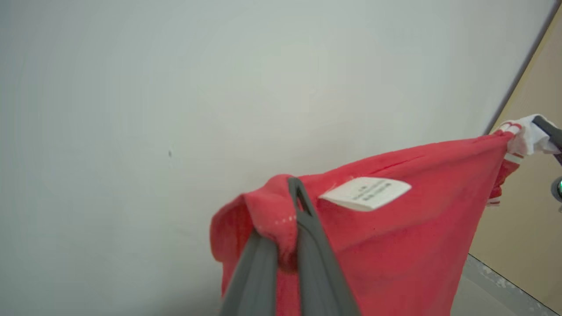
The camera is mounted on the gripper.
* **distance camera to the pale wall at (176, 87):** 26.8 centimeters
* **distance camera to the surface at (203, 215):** 37.6 centimeters
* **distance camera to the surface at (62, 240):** 28.5 centimeters
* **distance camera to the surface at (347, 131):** 44.6 centimeters
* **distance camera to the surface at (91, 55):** 21.8 centimeters
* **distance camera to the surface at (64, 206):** 26.9 centimeters
